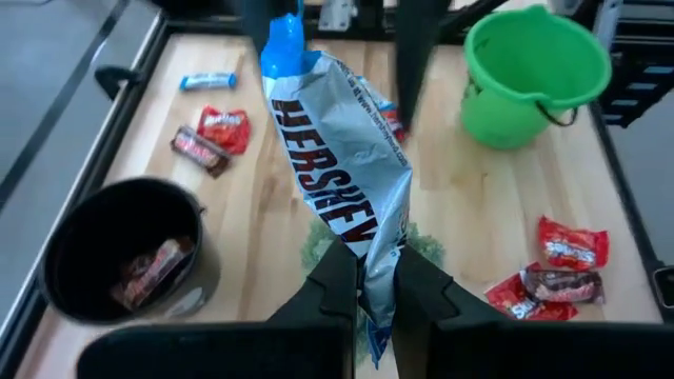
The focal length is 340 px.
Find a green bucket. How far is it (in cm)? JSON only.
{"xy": [539, 61], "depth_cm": 47.6}
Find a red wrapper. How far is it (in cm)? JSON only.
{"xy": [574, 247], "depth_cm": 41.8}
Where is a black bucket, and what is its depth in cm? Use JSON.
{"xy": [141, 212], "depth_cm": 38.5}
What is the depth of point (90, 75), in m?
1.733
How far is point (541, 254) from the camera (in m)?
0.428
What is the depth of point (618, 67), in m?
0.614
